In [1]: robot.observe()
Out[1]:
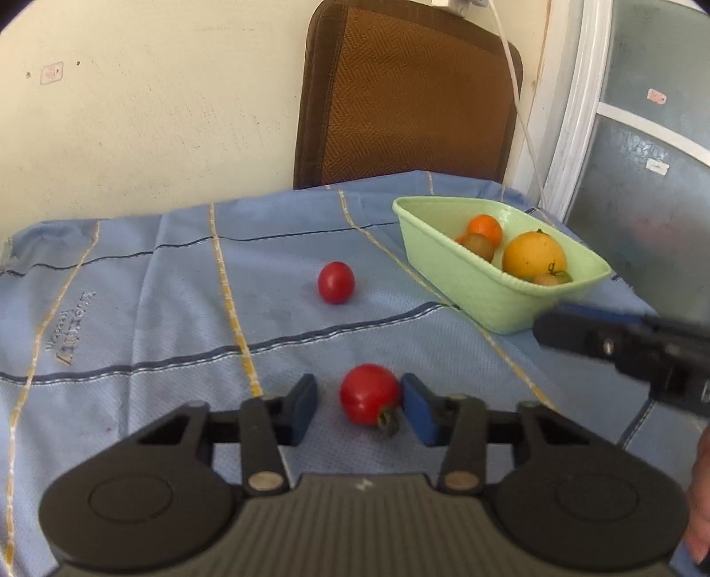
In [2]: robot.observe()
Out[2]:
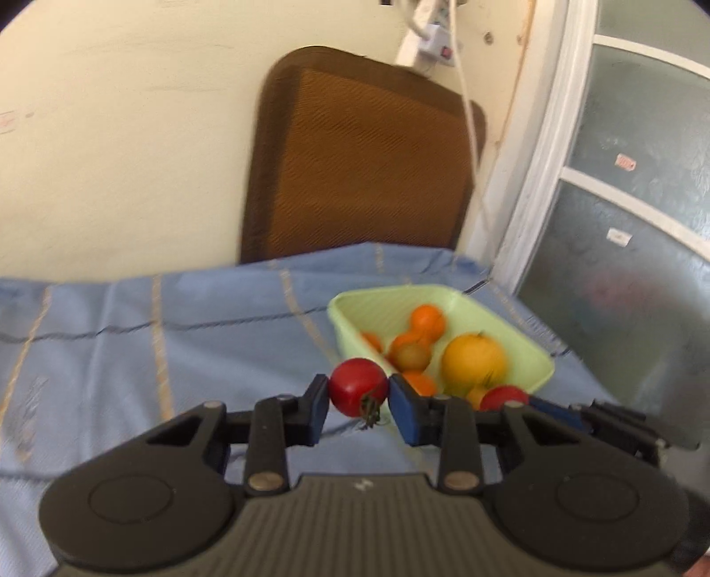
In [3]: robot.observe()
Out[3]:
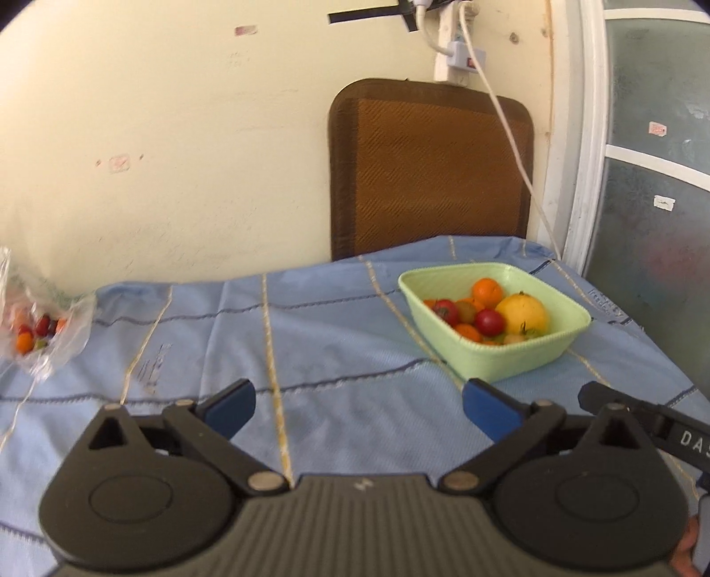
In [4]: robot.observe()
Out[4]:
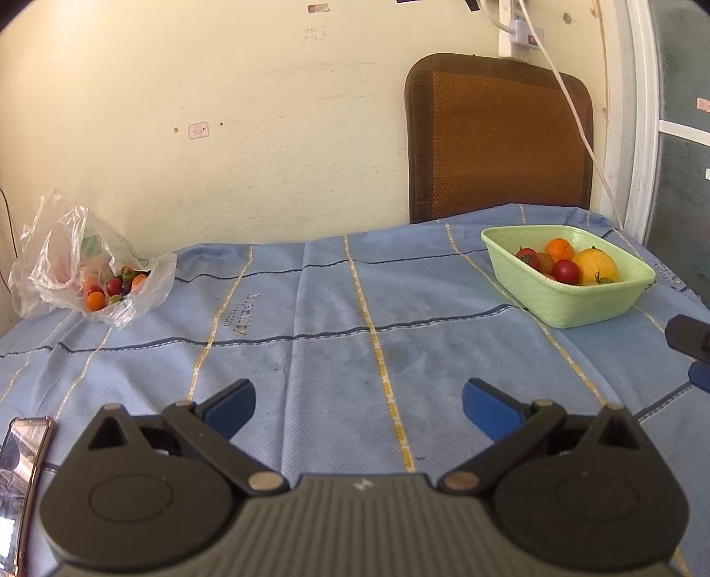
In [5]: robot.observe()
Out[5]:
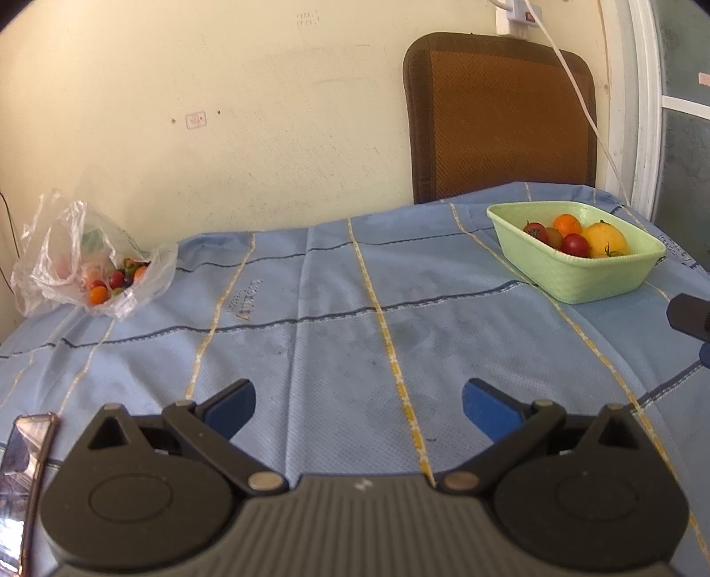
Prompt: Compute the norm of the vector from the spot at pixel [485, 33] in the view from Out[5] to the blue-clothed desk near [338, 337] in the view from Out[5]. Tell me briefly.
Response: Straight line: 51.3cm.

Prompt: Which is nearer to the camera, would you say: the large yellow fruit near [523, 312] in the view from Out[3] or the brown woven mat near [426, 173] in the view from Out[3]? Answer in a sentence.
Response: The large yellow fruit is the nearer one.

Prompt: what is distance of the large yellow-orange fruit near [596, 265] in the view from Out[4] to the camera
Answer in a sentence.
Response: I'd estimate 27.8cm.

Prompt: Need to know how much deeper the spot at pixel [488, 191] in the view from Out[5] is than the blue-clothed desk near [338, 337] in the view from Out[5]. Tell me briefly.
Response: 22.7cm more distance.

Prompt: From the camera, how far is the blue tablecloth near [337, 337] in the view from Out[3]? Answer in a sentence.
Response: It's 35.2cm away.

